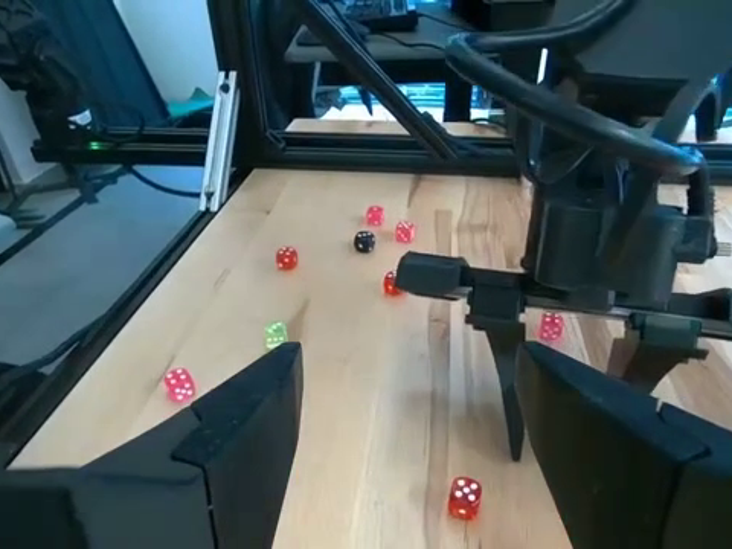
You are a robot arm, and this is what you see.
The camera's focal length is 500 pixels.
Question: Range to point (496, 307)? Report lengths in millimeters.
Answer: 238

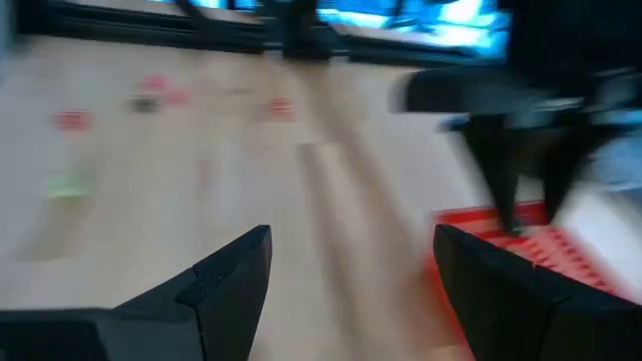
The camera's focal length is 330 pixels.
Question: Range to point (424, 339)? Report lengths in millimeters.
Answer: 226

